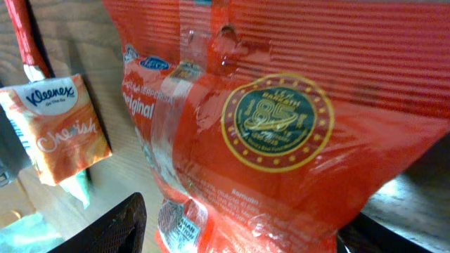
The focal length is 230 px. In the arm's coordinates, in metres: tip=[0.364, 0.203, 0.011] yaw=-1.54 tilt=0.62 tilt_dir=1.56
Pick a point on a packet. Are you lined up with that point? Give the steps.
Packet: pixel (47, 105)
Spot straight below the gripper: (251, 180)
Error right in the picture ≈ -0.147 m
Error up in the picture ≈ 0.020 m
Picture right, in the arm's axes = (cos(yaw), sin(yaw)) = (cos(-1.54), sin(-1.54)) = (0.031, -1.000)
Picture up, in the arm's axes = (-sin(yaw), cos(yaw)) = (1.000, 0.031)
Move = error right × picture right + error up × picture up = -0.147 × (0.031, -1.000) + 0.020 × (1.000, 0.031) = (0.015, 0.148) m
Goal = tip + move = (0.364, 0.203) + (0.015, 0.148) = (0.379, 0.351) m
Length of the move = √(0.015² + 0.148²) = 0.149 m
Lined up (within 0.02 m)? 0.149 ≥ 0.02, so no
